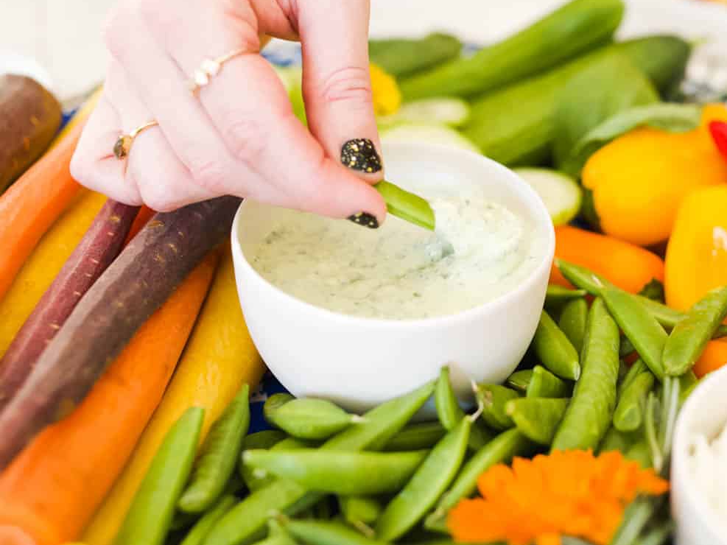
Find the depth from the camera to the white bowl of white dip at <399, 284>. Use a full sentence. Seen from the camera, the white bowl of white dip at <399, 284> lies at a depth of 536 millimetres.
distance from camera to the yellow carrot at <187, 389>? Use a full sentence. The distance between the lens and the yellow carrot at <187, 389> is 528 millimetres.
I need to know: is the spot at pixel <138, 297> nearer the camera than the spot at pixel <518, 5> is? yes
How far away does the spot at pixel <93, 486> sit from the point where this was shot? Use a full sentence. The spot at pixel <93, 486> lies at roughly 481 millimetres from the camera.
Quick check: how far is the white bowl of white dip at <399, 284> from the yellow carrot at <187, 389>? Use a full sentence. A straight line from the white bowl of white dip at <399, 284> to the yellow carrot at <187, 389> would be 75 millimetres long.
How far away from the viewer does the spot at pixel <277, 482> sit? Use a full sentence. The distance between the lens and the spot at pixel <277, 482> is 487 millimetres.
